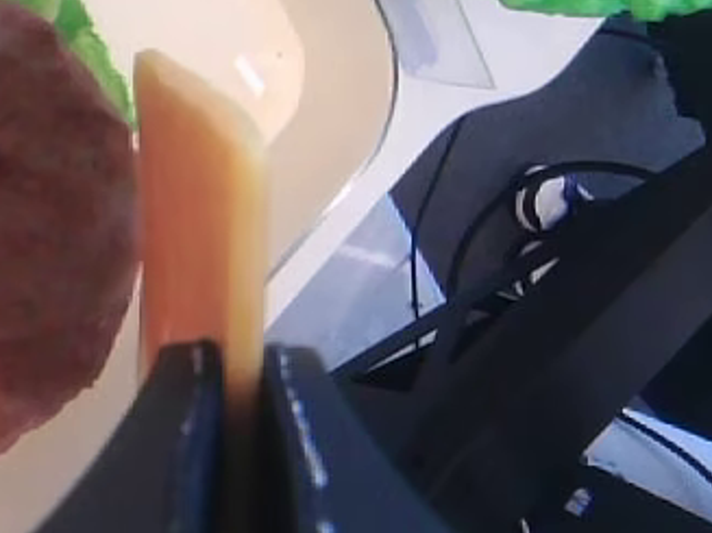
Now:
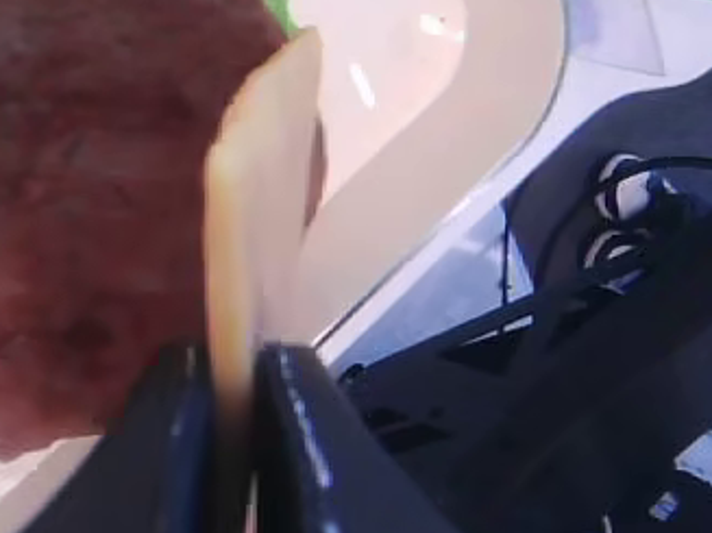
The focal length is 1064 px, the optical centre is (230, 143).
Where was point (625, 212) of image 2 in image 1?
[546, 221]
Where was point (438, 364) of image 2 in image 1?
[352, 387]
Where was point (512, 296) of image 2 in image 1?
[421, 313]
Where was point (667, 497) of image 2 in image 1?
[580, 492]
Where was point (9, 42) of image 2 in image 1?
out of view
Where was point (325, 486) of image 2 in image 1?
on the gripper
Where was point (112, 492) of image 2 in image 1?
on the gripper
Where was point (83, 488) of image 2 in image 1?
on the gripper
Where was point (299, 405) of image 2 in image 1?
on the gripper
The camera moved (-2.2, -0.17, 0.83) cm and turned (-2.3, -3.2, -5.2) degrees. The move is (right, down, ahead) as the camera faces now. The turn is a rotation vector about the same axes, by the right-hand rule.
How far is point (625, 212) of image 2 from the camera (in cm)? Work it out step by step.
Same point in image 1: (546, 221)
Lens distortion: small
Corrected for the turn = (546, 221) rotated by (2.3, 3.2, 5.2) degrees = (604, 211)
Shift in x = 604 - 625 = -21 px
Pixels from centre = 604 - 230 = 374 px
Depth = (focal length · move right - pixels from centre · move ahead) / shift = (1064 · (-2.2) - 374 · 0.83) / (-21) = (-2340.8 - 310.42) / (-21) = -2651.22 / (-21) = 126.2 cm
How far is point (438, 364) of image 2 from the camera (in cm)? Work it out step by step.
Same point in image 1: (352, 387)
Lens distortion: small
Corrected for the turn = (352, 387) rotated by (2.3, 3.2, 5.2) degrees = (391, 357)
Shift in x = 391 - 438 = -47 px
Pixels from centre = 391 - 230 = 161 px
Depth = (focal length · move right - pixels from centre · move ahead) / shift = (1064 · (-2.2) - 161 · 0.83) / (-47) = (-2340.8 - 133.63) / (-47) = -2474.43 / (-47) = 52.6 cm
